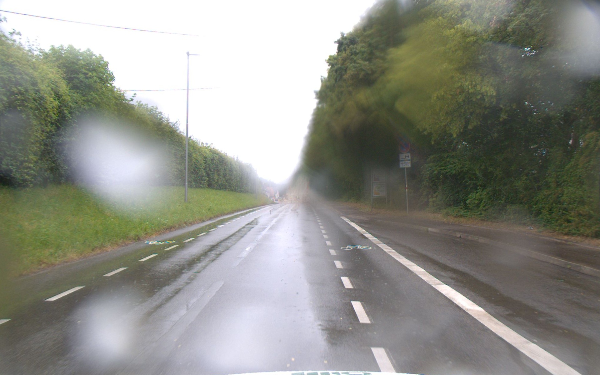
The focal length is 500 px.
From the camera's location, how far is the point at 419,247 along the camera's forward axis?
1289 cm

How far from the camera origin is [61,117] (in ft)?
48.9

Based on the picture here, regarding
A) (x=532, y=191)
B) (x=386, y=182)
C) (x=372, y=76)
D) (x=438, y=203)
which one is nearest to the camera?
(x=532, y=191)

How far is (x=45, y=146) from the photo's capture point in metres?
14.0

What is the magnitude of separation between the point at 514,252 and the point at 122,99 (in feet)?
52.4

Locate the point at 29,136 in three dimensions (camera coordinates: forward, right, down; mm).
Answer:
(12957, -7065, -1172)

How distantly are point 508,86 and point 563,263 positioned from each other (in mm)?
5801

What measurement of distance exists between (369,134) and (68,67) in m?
18.6

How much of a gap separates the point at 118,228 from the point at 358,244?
21.3 ft

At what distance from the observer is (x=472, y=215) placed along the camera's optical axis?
20.7 meters

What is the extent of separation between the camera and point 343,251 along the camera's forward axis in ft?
39.2

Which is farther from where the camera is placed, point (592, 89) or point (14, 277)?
point (592, 89)

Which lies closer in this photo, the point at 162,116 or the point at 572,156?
the point at 572,156

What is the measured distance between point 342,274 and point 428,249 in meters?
4.17

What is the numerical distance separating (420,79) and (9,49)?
1060cm

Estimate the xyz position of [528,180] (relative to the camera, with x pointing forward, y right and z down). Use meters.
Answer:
(16.29, 7.23, -0.14)

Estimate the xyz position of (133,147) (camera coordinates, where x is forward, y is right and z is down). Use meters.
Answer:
(22.00, -7.47, -1.56)

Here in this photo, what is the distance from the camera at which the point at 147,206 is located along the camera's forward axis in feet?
65.2

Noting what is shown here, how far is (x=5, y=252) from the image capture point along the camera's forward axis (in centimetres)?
892

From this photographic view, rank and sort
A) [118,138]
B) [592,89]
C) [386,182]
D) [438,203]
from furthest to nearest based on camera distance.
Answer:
1. [386,182]
2. [438,203]
3. [118,138]
4. [592,89]

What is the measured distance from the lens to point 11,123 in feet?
38.1

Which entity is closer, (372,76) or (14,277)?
(14,277)

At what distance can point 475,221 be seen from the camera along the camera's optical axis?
1905cm
